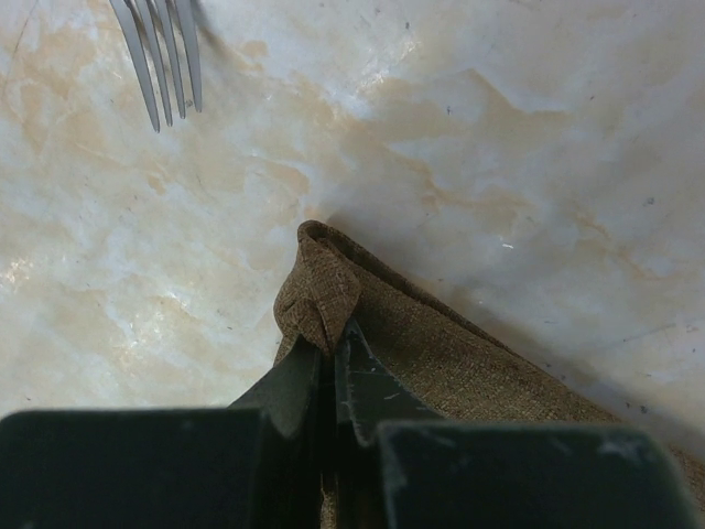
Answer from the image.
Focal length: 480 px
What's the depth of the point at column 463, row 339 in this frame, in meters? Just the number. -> 0.149
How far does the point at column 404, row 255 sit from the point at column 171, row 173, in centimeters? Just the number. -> 7.7
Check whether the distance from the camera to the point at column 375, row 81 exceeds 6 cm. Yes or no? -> Yes
